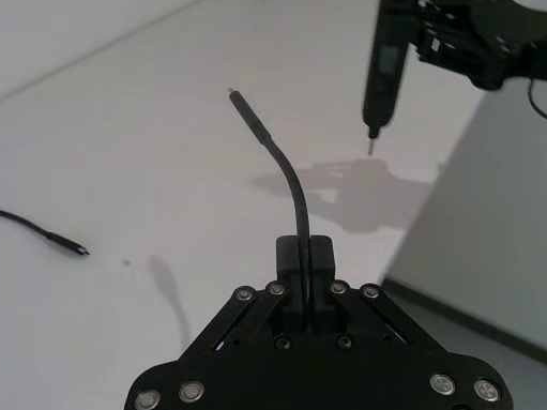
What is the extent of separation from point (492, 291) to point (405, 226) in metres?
0.704

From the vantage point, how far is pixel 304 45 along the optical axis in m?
0.622

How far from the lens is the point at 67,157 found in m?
0.460

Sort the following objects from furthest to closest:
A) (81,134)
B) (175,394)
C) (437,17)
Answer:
(81,134) > (437,17) > (175,394)

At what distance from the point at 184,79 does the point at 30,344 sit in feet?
1.272

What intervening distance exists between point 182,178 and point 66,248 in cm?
12.1

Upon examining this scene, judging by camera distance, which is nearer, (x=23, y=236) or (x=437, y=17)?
(x=437, y=17)

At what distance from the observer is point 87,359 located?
0.921 feet

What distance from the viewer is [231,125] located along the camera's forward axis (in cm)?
48.0

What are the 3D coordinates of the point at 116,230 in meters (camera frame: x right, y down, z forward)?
(-0.137, 0.023, 0.371)

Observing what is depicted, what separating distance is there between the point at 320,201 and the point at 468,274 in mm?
695

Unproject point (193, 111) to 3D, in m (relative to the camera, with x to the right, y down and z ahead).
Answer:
(-0.095, -0.111, 0.510)

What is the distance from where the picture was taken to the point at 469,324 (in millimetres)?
1016

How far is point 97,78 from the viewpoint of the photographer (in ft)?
1.959

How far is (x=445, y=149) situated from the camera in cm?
41.4

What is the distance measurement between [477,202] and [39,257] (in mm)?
757

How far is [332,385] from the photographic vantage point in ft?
0.346

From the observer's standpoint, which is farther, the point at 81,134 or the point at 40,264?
the point at 81,134

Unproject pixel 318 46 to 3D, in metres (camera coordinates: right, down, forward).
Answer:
(0.065, -0.229, 0.615)

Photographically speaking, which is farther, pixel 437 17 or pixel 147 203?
pixel 147 203

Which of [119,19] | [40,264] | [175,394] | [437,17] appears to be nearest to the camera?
[175,394]

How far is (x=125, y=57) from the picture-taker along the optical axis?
2.121 feet

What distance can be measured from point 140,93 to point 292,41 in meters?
0.238
